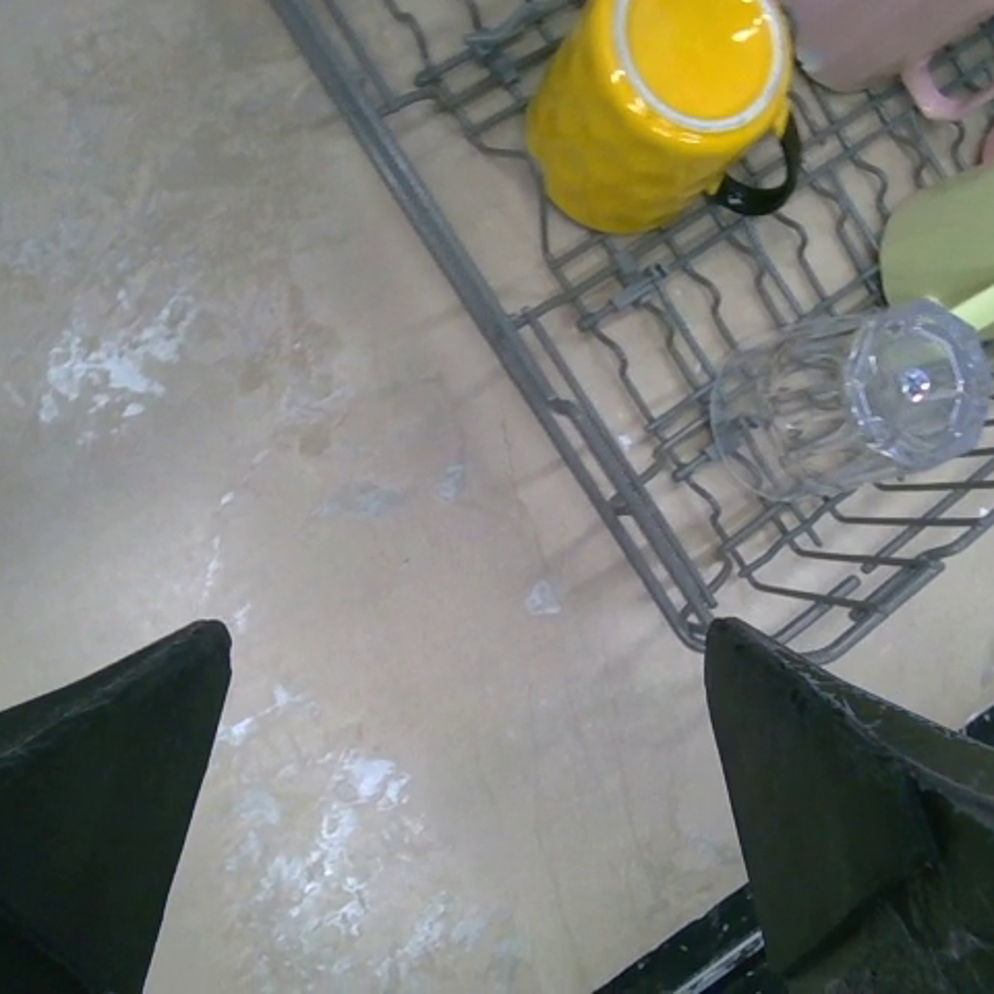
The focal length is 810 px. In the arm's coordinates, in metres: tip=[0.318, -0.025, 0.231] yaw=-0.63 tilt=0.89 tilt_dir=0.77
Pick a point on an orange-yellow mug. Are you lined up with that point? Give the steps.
Orange-yellow mug: at (657, 94)
Going straight down, the gripper lands at: (384, 579)
Error right in the image ≈ 0.090 m
Error up in the image ≈ 0.179 m
Image right, in the arm's axes = (cos(yaw), sin(yaw)) = (cos(-0.63), sin(-0.63)) = (0.808, -0.589)
Image up, in the arm's axes = (-sin(yaw), cos(yaw)) = (0.589, 0.808)
Move = error right * image right + error up * image up = 0.090 * (0.808, -0.589) + 0.179 * (0.589, 0.808) = (0.178, 0.092) m
Target = tip + move = (0.318, -0.025) + (0.178, 0.092) = (0.496, 0.067) m
Length of the move = sqrt(0.178^2 + 0.092^2) = 0.200 m
Lined up (within 0.02 m)? 0.200 >= 0.02, so no
